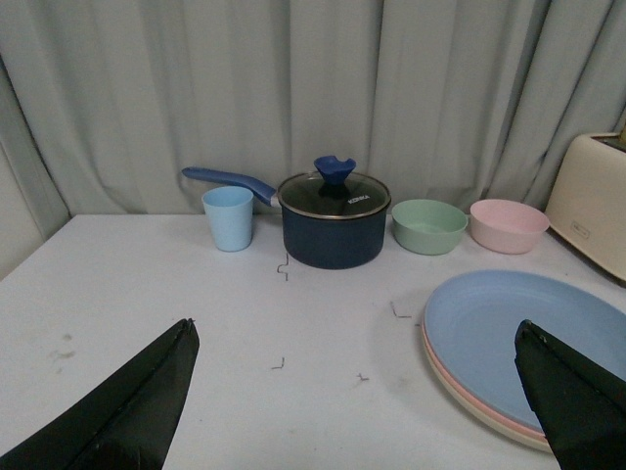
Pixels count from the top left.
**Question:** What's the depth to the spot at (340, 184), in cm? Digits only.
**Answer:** 59.3

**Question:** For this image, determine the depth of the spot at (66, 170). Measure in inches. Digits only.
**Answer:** 25.9

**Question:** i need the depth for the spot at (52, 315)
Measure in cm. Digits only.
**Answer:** 48.9

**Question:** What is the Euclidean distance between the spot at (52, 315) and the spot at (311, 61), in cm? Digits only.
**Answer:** 48.1

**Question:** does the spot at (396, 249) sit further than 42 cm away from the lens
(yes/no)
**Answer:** Yes.

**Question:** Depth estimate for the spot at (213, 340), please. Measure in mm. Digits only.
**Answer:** 451

